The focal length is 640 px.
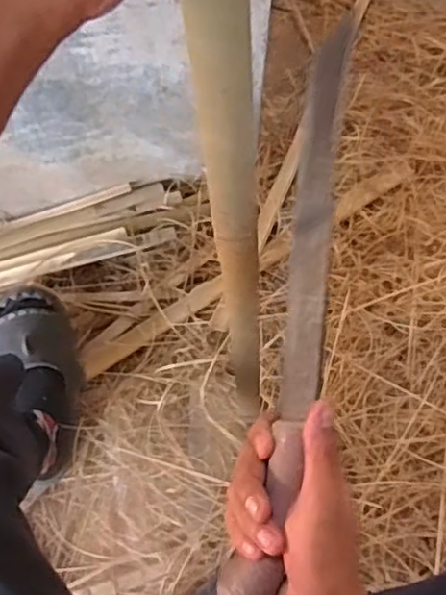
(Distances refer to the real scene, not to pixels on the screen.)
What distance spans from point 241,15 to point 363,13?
1200mm

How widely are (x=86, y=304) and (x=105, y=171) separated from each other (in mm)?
222

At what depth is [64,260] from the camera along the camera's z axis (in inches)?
40.10

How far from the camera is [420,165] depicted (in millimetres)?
1082

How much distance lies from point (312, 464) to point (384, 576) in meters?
0.573

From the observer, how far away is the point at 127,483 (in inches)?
36.99

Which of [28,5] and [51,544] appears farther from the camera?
[51,544]

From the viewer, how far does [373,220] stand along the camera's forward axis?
100.8 centimetres

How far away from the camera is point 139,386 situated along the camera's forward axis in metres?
0.968

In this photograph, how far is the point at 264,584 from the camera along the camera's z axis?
0.383m

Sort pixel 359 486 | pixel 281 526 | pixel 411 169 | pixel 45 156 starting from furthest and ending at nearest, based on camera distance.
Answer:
pixel 411 169 > pixel 45 156 > pixel 359 486 > pixel 281 526

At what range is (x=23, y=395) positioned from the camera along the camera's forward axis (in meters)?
0.852

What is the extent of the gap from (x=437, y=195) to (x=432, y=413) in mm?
358

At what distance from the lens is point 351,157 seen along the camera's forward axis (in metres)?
1.107

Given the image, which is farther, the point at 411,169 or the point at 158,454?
the point at 411,169

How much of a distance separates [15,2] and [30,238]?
2.799ft

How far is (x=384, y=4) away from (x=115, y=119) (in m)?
0.741

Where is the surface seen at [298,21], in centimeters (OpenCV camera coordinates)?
(15.5, -56.5, 131.9)

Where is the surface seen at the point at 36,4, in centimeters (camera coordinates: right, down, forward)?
(-6.4, -10.0, 22.2)

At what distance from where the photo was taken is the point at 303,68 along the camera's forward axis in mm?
1279

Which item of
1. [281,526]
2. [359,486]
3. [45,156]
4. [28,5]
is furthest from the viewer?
[45,156]

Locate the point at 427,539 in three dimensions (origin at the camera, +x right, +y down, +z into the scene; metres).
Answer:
(0.280, 0.332, 0.855)
